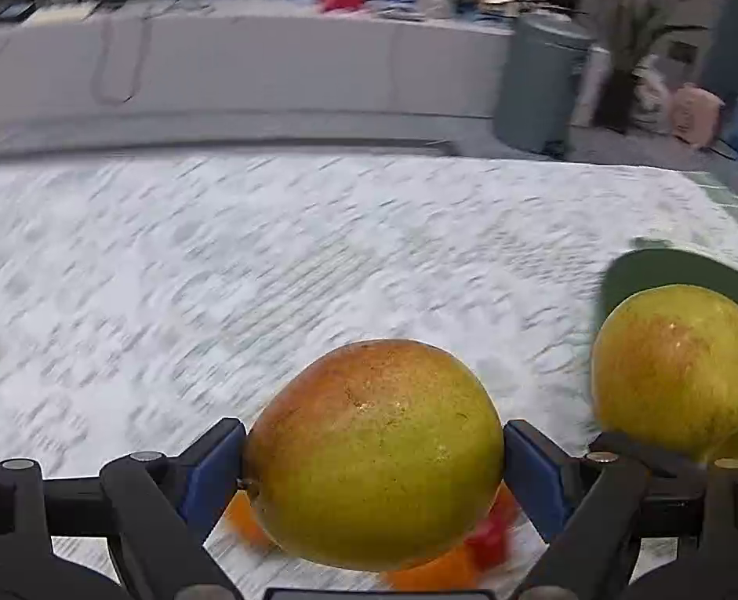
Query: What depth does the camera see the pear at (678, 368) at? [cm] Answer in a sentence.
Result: Looking through the camera, the pear at (678, 368) is about 15.0 cm away.
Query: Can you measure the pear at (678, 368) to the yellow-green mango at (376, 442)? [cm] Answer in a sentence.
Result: Taking depth into account, the pear at (678, 368) and the yellow-green mango at (376, 442) are 9.2 cm apart.
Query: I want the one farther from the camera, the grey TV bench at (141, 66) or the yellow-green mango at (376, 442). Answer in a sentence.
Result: Looking at the grey TV bench at (141, 66) and the yellow-green mango at (376, 442), the one further back is the grey TV bench.
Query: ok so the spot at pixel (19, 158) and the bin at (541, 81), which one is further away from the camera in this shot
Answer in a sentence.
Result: For the spot at pixel (19, 158) versus the bin at (541, 81), the deeper object is the bin at (541, 81).
